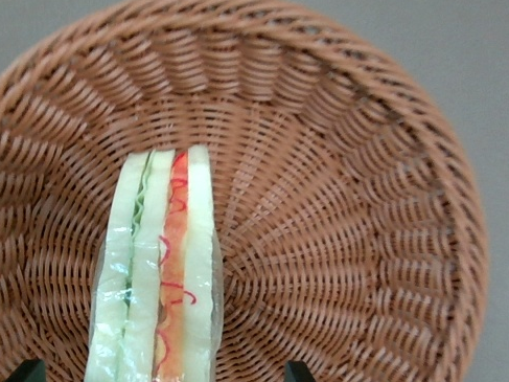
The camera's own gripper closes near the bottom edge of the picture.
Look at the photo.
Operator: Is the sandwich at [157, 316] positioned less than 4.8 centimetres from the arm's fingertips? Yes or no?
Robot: yes
